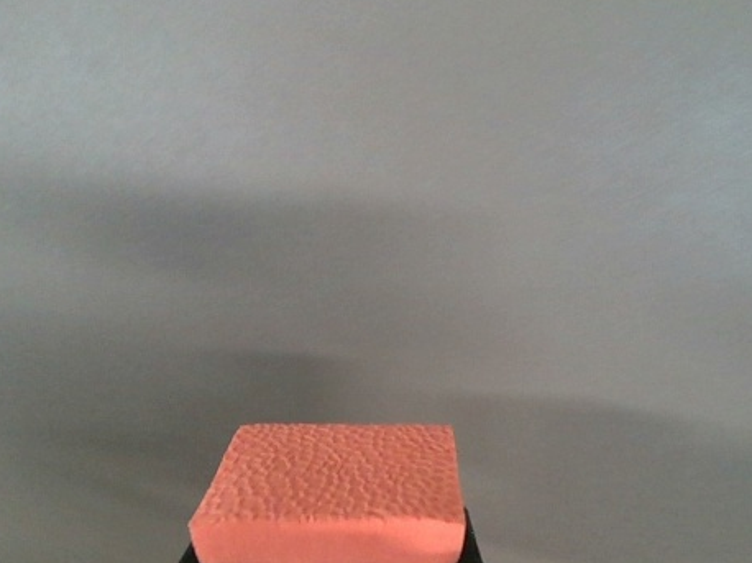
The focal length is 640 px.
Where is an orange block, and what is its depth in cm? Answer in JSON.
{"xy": [327, 526], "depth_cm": 12.5}
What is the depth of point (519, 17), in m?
0.238
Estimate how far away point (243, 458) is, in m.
0.147
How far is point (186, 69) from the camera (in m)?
0.264
